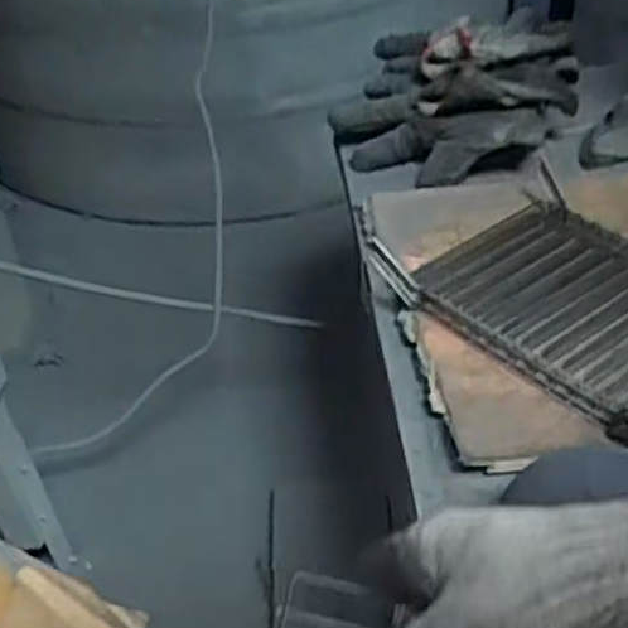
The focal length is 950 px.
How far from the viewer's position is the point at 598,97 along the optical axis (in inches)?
42.20

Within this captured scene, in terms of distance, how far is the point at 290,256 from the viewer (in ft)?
5.873

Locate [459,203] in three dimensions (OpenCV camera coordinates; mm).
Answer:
(142, -103, 943)

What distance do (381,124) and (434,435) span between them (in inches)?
17.32

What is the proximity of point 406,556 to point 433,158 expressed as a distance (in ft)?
2.035

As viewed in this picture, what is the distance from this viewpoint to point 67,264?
1.756 m

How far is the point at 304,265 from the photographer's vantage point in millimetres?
1787

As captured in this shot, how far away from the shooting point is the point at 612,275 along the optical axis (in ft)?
2.743

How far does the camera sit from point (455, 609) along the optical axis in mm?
398

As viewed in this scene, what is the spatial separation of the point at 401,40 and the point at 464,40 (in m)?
0.087

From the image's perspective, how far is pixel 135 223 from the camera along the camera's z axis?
1779 mm

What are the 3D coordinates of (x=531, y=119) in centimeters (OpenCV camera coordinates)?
(21.9, -19.0, 98.5)

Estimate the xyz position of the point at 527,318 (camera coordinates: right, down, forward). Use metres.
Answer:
(0.176, 0.006, 0.782)

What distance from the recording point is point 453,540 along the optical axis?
16.70 inches

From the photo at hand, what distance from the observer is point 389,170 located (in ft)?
3.383

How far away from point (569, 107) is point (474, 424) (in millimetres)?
469
